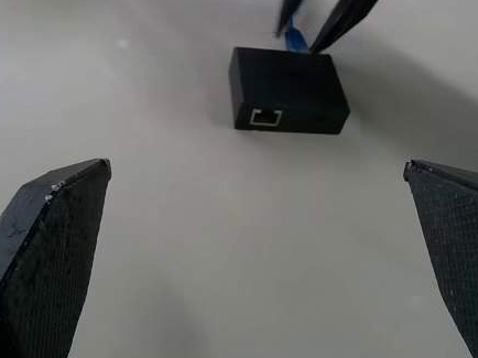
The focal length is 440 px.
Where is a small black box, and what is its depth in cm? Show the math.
Pixel: (283, 90)
Opposite edges: (231, 87), (343, 94)
Size in the image = sqrt((343 - 231)^2 + (94 - 87)^2) = 112 px
Physical size ≈ 5.6 cm
Distance from the camera = focal length * physical size / size in the image = 440 * 5.6 / 112 = 22.0 cm
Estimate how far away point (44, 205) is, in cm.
7.0
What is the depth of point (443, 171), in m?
0.087
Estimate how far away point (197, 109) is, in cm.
20.5
